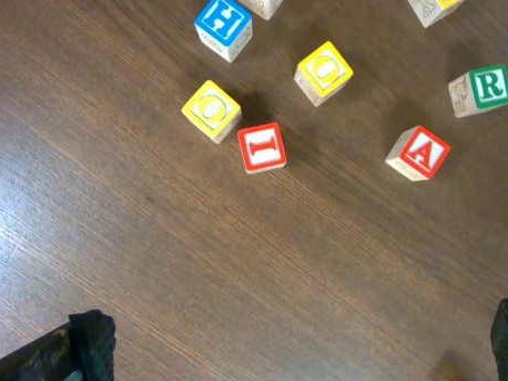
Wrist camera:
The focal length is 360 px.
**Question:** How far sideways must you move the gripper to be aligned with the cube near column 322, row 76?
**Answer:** 22 millimetres right

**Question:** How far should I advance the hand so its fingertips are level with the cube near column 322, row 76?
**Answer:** 203 millimetres

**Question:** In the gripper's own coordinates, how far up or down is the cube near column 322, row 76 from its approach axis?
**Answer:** 38 millimetres up

